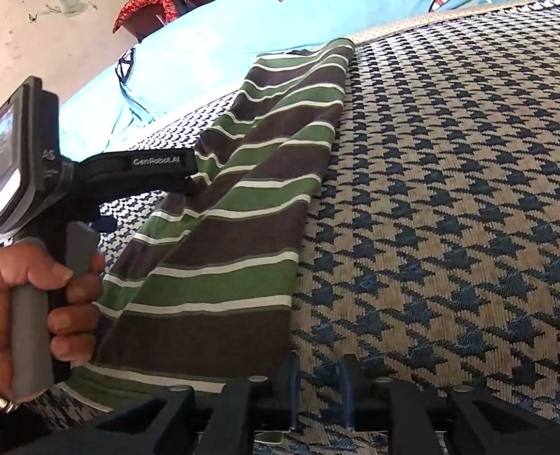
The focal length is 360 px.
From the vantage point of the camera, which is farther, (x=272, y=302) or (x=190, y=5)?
(x=190, y=5)

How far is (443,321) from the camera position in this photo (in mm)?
147

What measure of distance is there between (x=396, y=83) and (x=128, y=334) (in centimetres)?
33.7

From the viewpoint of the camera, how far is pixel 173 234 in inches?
12.10

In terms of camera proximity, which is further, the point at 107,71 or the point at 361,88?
the point at 107,71

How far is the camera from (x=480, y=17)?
42.3 cm

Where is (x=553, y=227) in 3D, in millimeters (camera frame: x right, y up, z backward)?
(137, 5, -145)

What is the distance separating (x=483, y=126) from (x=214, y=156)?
0.25 meters

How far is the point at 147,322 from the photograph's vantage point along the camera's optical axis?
0.753 feet

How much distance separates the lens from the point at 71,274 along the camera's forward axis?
0.19 m

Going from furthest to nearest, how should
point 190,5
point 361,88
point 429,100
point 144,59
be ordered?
point 190,5, point 144,59, point 361,88, point 429,100

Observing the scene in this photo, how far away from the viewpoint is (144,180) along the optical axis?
0.24m

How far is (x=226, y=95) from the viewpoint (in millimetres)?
587

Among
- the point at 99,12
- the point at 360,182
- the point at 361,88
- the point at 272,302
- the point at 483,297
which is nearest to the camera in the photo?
the point at 483,297

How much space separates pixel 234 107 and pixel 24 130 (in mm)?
273

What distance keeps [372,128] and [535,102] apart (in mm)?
141

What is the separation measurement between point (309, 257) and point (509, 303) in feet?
0.37

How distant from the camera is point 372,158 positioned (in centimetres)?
25.8

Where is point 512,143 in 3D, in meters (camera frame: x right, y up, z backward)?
(0.151, 0.061, -0.200)

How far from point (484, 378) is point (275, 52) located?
582 millimetres

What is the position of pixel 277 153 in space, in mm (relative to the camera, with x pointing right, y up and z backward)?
(-3, 60, -289)

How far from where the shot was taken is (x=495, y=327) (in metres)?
0.13

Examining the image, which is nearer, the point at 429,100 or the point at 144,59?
the point at 429,100
